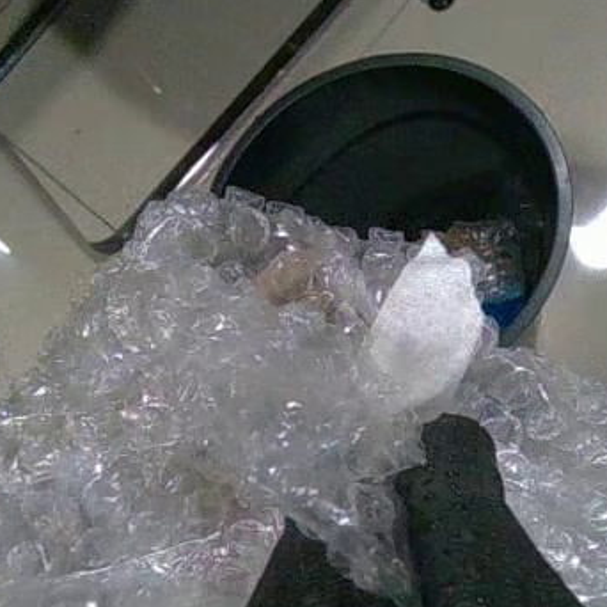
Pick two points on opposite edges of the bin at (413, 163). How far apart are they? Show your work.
Actual span ≈ 23.7 cm
Edge pixels: (285, 96), (566, 243)
Apparent span = √((566 − 285)² + (243 − 96)²) = 317 px
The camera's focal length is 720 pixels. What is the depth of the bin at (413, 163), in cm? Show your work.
Depth = focal length × actual span / apparent span = 720 × 23.7 / 317 = 53.8 cm
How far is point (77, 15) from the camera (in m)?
1.002
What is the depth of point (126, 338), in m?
0.112
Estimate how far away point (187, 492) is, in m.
0.105
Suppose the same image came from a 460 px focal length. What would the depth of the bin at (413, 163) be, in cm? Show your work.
Depth = focal length × actual span / apparent span = 460 × 23.7 / 317 = 34.4 cm
